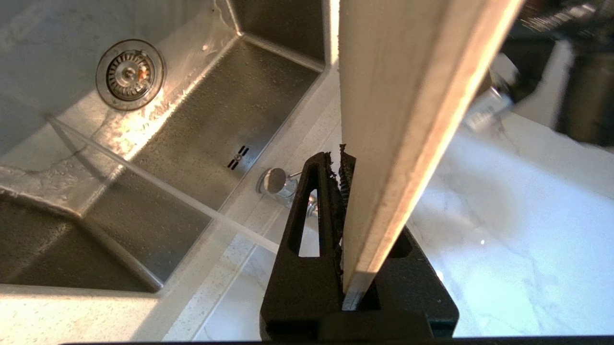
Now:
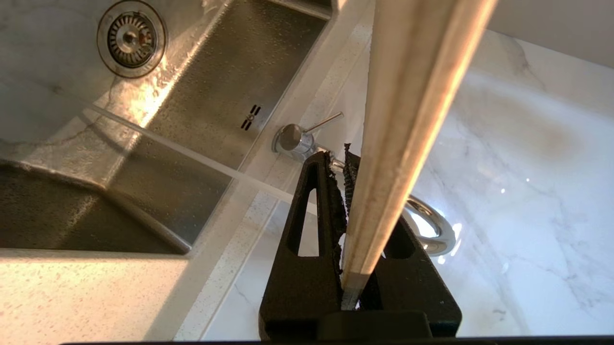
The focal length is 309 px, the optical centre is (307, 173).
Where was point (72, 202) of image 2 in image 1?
[43, 231]
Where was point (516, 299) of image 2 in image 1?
out of view
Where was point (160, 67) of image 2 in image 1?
[155, 101]
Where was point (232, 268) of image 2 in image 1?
[204, 310]
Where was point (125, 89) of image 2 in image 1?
[117, 121]
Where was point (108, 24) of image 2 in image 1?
[109, 59]
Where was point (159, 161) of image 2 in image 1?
[141, 193]
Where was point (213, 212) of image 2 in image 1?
[190, 249]
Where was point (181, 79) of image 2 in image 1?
[173, 114]
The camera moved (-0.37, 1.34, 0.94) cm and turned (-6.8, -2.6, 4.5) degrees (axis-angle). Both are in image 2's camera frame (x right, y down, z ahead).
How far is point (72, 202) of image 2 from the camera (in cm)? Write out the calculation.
Match in image 1: (43, 231)
Lens distortion: small
Corrected for the turn = (43, 231) rotated by (6.8, 2.6, -4.5) degrees = (74, 211)
Parallax in y = 211 − 202 = 9 px, too small to triangulate
Depth ≈ 46.6 cm
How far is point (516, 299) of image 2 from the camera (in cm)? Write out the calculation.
Match in image 1: out of view, so can't triangulate
Depth ≈ 49.5 cm
